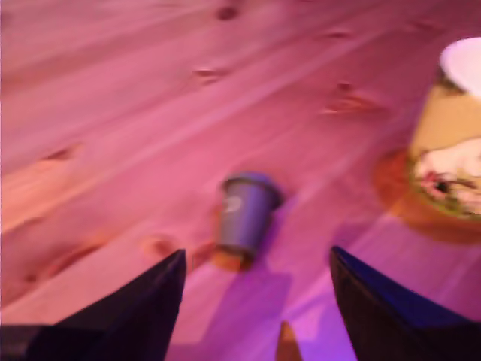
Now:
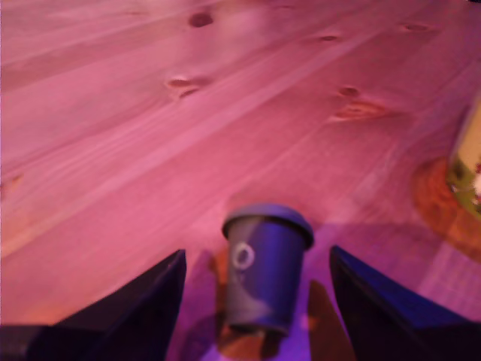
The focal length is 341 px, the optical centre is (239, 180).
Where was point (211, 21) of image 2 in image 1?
[237, 14]
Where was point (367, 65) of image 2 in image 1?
[366, 62]
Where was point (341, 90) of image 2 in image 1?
[338, 85]
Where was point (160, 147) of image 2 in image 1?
[184, 126]
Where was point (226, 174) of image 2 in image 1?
[232, 150]
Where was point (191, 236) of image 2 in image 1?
[201, 193]
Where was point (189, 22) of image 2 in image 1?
[217, 16]
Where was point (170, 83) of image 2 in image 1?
[195, 72]
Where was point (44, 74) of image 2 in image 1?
[95, 59]
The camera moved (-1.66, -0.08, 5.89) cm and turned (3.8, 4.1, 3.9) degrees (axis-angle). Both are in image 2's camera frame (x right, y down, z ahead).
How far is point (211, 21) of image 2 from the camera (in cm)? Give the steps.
Same point in image 1: (237, 14)
Lens distortion: small
With the camera's turn undone = (237, 14) rotated by (-3.8, -4.1, -3.9) degrees = (203, 42)
Parallax in y = 42 - 21 = 21 px
Pixels from centre = 42 - 180 = -138 px
Depth = (focal length × move down - pixels from centre × move ahead) / parallax = (341 × (-0.08) - (-138) × 5.89) / 21 = (-27.28 - (-812.82)) / 21 = 785.54 / 21 = 37.4 cm
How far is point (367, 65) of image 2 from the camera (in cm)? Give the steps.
Same point in image 1: (366, 62)
Lens distortion: small
With the camera's turn undone = (366, 62) rotated by (-3.8, -4.1, -3.9) degrees = (329, 82)
Parallax in x = 329 - 367 = -38 px
Pixels from centre = 329 - 239 = 90 px
Depth = (focal length × move right - pixels from centre × move ahead) / parallax = (341 × (-1.66) - 90 × 5.89) / (-38) = (-566.06 - 530.1) / (-38) = -1096.16 / (-38) = 28.8 cm
